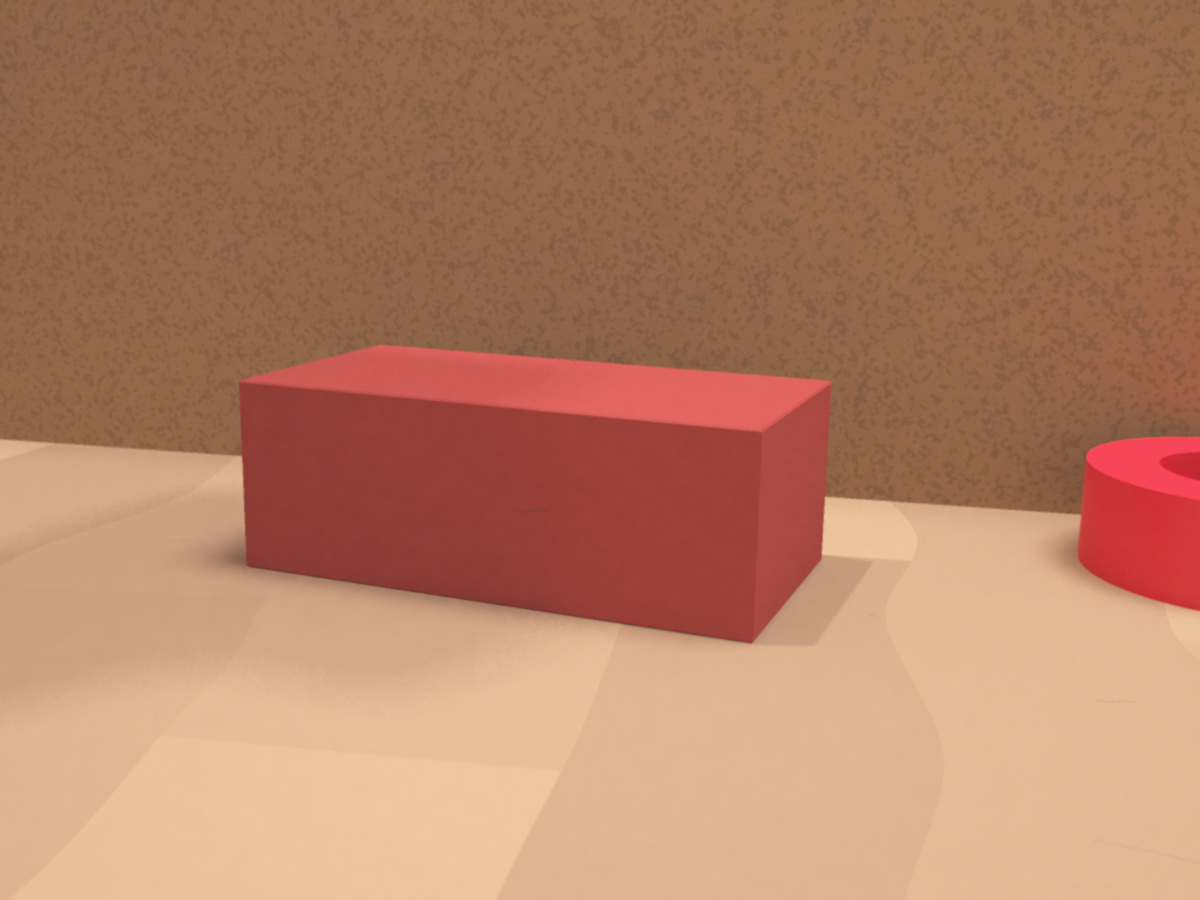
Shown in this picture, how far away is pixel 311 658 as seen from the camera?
204 millimetres

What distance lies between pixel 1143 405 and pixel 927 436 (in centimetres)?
4.4

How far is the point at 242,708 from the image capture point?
18.6cm

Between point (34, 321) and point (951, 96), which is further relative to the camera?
point (34, 321)

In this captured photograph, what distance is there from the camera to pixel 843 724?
18.4 centimetres

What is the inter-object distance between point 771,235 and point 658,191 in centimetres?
2.6

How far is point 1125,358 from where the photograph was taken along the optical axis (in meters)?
0.282

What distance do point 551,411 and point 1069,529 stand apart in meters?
0.122

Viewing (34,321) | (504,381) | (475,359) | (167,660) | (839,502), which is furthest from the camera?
(34,321)

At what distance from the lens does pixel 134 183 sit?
1.053 feet

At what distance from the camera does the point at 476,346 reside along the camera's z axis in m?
0.312

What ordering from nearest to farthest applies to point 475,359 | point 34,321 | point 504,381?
point 504,381
point 475,359
point 34,321

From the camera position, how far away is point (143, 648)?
207mm

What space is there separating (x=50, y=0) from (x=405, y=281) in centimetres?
10.4

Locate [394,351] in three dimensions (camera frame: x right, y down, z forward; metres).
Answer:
(-0.041, -0.019, 0.273)

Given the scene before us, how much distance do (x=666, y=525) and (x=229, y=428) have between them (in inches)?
6.01

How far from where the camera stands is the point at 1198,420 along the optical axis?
0.282 meters

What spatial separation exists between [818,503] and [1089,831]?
0.099 m

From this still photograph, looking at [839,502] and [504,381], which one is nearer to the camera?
[504,381]

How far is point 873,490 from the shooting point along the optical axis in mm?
299

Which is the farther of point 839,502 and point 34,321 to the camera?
point 34,321

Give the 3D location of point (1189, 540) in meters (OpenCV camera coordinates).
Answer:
(0.099, 0.015, 0.230)

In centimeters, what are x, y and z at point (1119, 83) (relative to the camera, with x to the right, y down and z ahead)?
(10.2, -7.2, 27.2)
